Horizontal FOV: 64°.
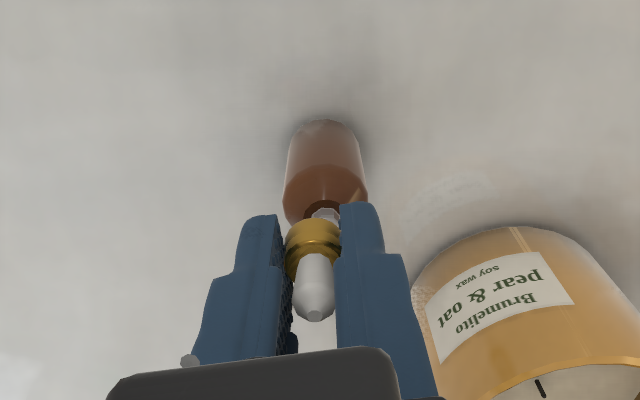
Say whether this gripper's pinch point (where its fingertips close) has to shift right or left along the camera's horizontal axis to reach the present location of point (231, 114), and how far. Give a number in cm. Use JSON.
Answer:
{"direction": "left", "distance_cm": 3.7}

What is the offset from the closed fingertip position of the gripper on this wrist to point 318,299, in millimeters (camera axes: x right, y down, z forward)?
(1, 11, -29)

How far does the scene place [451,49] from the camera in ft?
0.690

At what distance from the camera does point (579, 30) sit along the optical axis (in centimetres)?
20.7

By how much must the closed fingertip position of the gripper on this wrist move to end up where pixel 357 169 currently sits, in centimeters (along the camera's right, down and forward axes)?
(1.5, -2.6, 3.0)

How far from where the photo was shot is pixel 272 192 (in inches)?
9.48

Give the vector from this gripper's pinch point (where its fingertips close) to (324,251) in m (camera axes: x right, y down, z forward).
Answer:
(0.003, 0.000, -0.013)

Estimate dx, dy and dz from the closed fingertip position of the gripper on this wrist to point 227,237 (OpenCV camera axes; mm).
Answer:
(-44, 4, 95)

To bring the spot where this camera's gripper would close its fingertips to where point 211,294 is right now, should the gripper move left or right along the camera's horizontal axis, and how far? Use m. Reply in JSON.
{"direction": "left", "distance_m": 0.024}

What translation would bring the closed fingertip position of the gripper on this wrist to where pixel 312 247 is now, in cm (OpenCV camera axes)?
(-0.1, -0.1, -1.4)

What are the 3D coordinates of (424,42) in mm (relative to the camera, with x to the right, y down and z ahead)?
(43, -64, 209)

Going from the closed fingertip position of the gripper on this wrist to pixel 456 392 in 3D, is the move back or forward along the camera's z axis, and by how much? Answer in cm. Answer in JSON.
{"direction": "forward", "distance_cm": 3.4}

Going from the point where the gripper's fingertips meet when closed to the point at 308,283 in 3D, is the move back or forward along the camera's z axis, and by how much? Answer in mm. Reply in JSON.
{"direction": "back", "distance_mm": 27}

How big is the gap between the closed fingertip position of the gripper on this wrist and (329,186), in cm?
2.6

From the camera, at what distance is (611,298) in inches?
8.05

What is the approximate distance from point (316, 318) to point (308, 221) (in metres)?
0.033

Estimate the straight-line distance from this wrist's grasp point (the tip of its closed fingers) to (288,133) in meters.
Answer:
0.083

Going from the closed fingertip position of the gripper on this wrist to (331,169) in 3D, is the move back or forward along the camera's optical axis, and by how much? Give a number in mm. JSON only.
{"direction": "forward", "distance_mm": 20}
